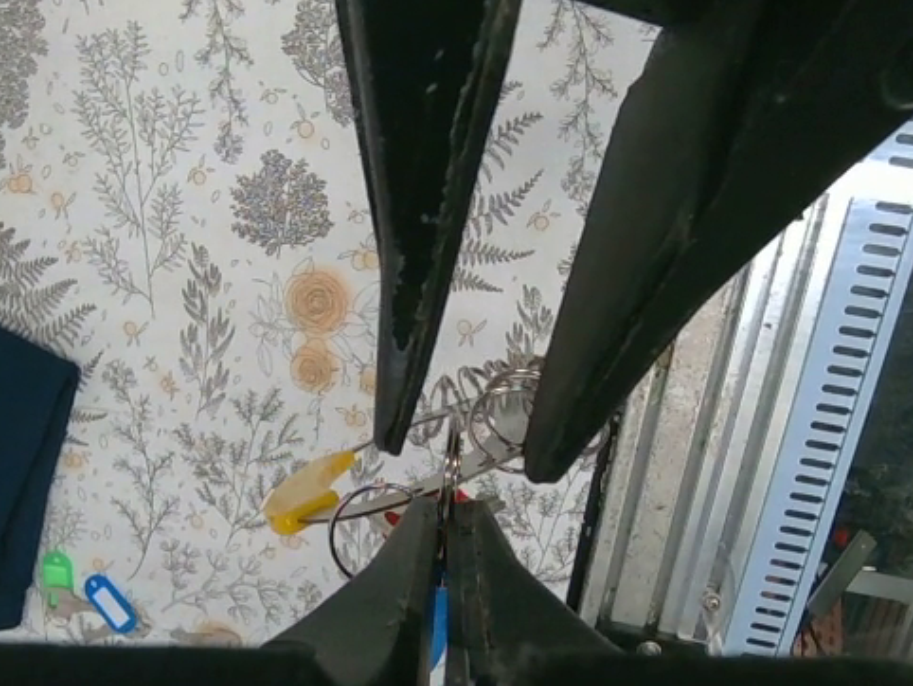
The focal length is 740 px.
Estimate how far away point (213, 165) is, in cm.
43.0
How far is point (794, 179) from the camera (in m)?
0.08
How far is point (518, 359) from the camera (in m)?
0.43
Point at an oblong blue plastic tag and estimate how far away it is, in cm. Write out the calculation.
Pixel: (105, 595)
Edge pixels: (88, 578), (131, 628)
Span in pixels = √((131 − 88)² + (628 − 578)²) = 66 px
Real span ≈ 4.7 cm
Distance = focal length × real span ÷ span in pixels = 740 × 4.7 ÷ 66 = 52.7 cm
